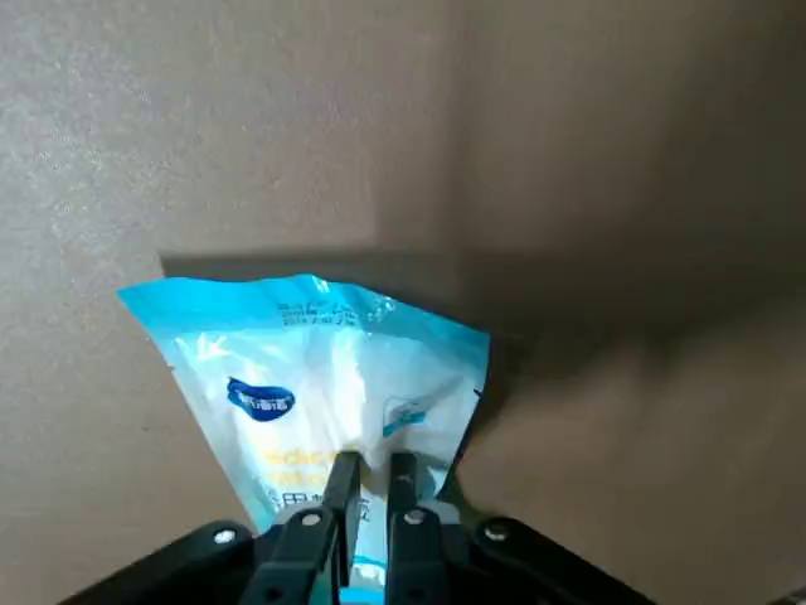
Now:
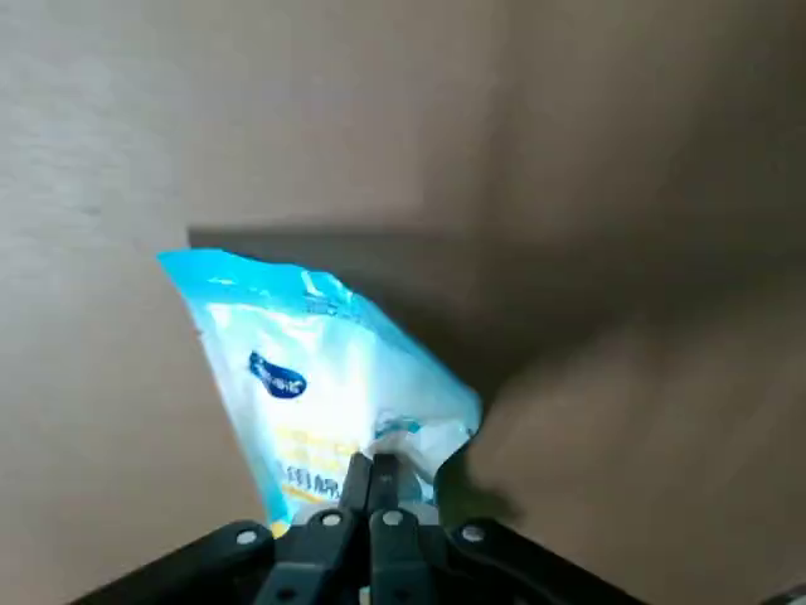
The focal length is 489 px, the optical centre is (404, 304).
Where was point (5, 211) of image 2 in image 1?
out of view
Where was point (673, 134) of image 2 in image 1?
[615, 85]
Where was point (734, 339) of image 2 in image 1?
[709, 325]
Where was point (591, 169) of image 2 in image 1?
[525, 131]
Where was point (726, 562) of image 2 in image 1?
[720, 569]
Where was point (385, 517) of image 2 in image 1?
on the gripper
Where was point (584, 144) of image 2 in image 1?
[514, 101]
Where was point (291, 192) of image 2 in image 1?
[187, 171]
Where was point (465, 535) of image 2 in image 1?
on the gripper
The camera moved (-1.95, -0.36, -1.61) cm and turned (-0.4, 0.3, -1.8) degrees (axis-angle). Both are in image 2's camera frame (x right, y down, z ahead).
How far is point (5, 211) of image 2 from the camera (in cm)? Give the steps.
In image 1: out of view, so can't triangulate
Depth ≈ 13.1 cm
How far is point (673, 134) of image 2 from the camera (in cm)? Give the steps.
In image 1: (615, 85)
Lens distortion: small
Corrected for the turn = (615, 85) rotated by (0.4, -0.3, 1.8) degrees = (619, 88)
Disparity in x = 619 - 673 = -54 px
Pixels from centre = 619 - 404 = 215 px
Depth = (focal length * move right - pixels from centre * move ahead) / disparity = (489 * (-1.95) - 215 * (-1.61)) / (-54) = (-953.55 - (-346.15)) / (-54) = -607.4 / (-54) = 11.2 cm
